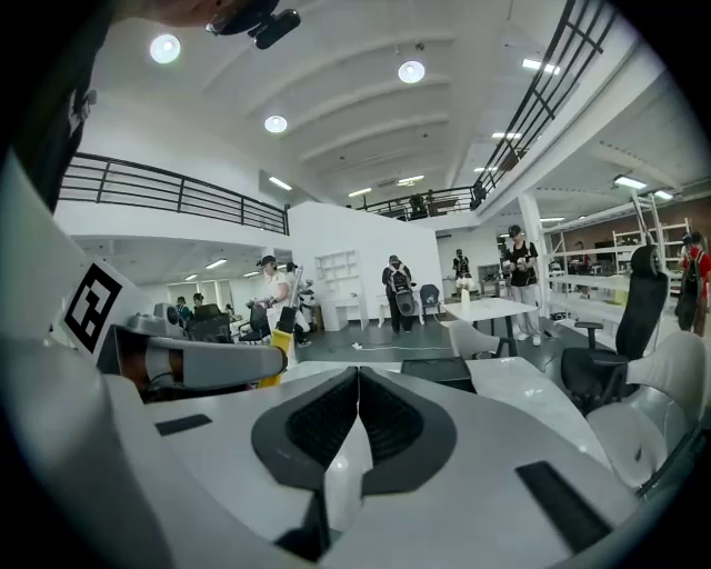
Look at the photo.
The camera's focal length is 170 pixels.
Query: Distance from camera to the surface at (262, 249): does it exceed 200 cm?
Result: Yes
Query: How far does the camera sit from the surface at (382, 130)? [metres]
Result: 4.63 m
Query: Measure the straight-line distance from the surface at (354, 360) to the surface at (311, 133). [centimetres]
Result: 682 cm
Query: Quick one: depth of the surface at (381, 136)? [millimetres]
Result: 4924 mm
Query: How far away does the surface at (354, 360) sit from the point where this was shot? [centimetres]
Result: 241 cm
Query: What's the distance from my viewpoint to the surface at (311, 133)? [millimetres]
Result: 4478 mm
